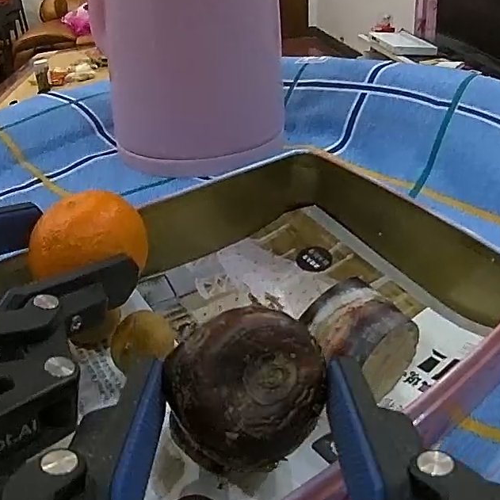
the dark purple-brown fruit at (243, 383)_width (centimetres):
3.8
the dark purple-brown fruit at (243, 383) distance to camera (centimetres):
11.0
